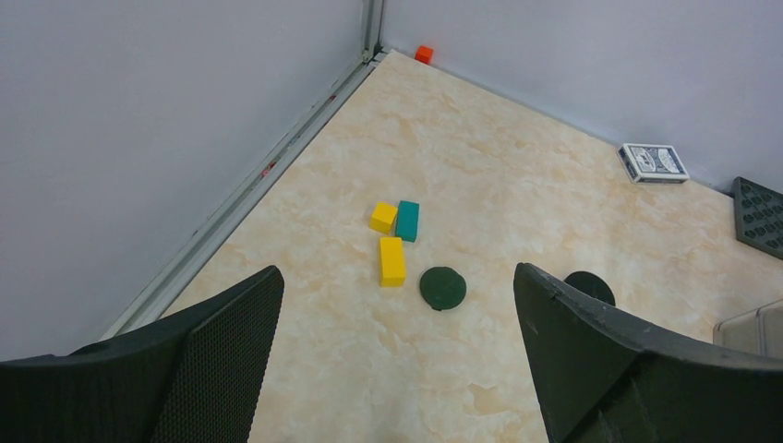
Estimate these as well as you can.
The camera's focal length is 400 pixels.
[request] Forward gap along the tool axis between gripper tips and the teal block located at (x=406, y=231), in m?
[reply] 0.216 meters.
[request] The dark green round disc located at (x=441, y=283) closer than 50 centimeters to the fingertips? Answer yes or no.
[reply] yes
